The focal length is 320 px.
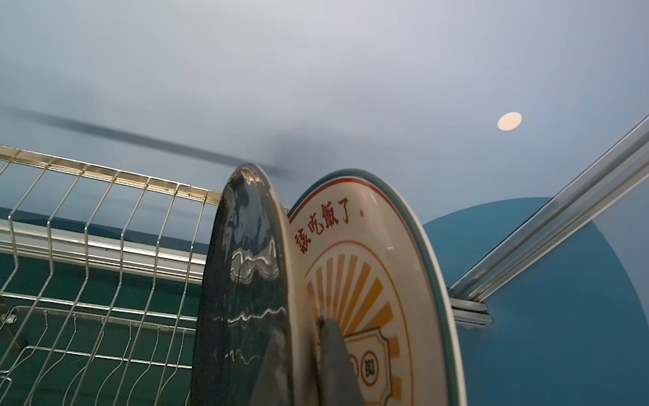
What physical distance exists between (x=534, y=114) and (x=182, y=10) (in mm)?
405

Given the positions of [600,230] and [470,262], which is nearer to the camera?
[600,230]

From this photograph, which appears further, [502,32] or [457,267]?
[457,267]

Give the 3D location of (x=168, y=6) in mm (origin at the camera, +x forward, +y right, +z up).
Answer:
(268, -145, 170)

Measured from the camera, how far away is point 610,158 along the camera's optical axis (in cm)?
44.8

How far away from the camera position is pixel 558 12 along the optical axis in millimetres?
312

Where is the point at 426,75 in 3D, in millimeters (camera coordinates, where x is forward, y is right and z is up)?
(346, 108, 130)

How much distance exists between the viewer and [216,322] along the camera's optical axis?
0.182m

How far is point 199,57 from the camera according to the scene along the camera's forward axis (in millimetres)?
306

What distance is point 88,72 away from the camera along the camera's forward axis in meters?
0.304

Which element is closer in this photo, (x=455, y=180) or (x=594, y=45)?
(x=594, y=45)

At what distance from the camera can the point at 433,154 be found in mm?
428

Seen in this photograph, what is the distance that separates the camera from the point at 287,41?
0.303 m

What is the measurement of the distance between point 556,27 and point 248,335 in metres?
0.380

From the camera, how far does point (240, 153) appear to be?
39.8cm

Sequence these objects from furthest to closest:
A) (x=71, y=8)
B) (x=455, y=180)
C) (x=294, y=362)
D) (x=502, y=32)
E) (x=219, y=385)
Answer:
(x=455, y=180) → (x=502, y=32) → (x=71, y=8) → (x=219, y=385) → (x=294, y=362)

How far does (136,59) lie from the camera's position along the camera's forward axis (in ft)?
0.983

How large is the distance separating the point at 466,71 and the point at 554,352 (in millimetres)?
402

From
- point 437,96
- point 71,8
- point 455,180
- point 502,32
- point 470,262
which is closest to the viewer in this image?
point 71,8

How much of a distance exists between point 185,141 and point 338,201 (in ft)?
0.888

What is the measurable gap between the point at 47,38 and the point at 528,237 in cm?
67.6

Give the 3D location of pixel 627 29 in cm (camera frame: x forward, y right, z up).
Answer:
(33.3, 29.7, 16.1)

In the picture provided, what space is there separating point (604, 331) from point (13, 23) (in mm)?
744
